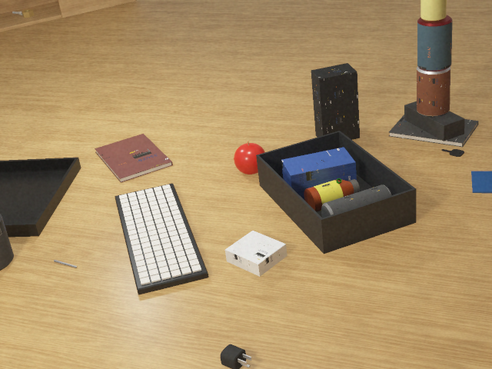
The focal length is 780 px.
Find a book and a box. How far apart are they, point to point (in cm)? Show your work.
Book: pixel (133, 157), depth: about 185.6 cm
Box: pixel (336, 101), depth: about 177.9 cm
Gap in the image plane: about 48.8 cm
Depth gap = 185.6 - 177.9 = 7.7 cm
Distance = sqrt(gap in the image plane^2 + depth gap^2) = sqrt(48.8^2 + 7.7^2) = 49.4 cm
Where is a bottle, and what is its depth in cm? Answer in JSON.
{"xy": [329, 192], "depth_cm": 155.2}
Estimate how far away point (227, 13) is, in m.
2.791
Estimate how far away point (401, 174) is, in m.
1.671
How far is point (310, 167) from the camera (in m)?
1.594
